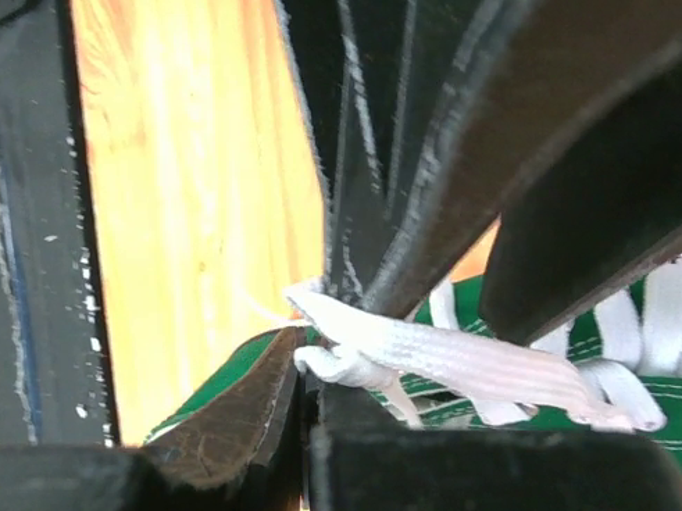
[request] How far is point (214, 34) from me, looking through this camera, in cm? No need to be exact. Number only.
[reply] 30
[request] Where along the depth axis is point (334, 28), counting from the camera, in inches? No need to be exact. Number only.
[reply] 4
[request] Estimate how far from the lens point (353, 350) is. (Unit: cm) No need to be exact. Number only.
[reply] 11
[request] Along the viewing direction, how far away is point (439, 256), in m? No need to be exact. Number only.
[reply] 0.09
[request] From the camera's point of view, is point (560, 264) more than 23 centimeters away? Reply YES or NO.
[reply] NO.
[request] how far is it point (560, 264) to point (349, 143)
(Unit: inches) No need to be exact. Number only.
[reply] 2
